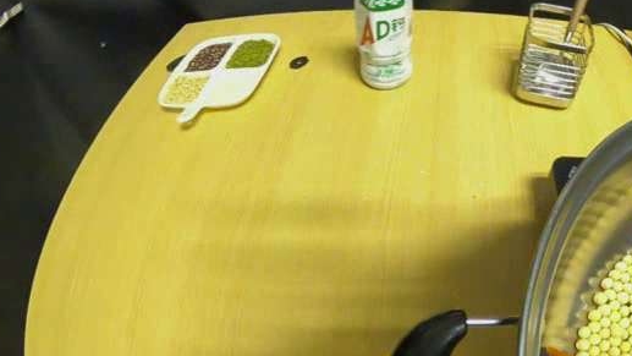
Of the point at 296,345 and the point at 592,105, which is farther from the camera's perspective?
the point at 592,105

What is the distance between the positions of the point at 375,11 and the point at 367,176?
19.5 centimetres

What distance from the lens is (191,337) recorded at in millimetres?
322

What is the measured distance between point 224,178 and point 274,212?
84 mm

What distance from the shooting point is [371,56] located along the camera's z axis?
1.406 ft

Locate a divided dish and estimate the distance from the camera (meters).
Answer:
(221, 67), 0.538 meters

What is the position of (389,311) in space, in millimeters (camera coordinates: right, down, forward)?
(53, 121, 296)

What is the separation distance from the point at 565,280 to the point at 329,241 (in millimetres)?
229

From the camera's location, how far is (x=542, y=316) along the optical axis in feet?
0.335

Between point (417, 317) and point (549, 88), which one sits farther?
point (549, 88)

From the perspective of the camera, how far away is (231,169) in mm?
436

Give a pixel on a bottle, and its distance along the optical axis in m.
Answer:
(383, 18), 0.380 m

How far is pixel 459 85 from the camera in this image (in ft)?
1.465

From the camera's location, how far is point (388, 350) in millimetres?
273

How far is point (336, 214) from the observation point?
36.9cm

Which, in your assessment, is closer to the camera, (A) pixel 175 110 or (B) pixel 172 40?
(A) pixel 175 110

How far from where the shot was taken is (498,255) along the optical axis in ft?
0.986

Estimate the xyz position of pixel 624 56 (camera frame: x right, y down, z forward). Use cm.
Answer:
(43.6, -21.6, 42.0)

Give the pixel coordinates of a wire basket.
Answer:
[553,56]

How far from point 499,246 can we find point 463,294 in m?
0.059

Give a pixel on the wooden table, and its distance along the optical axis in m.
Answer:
(237, 245), 0.372 m
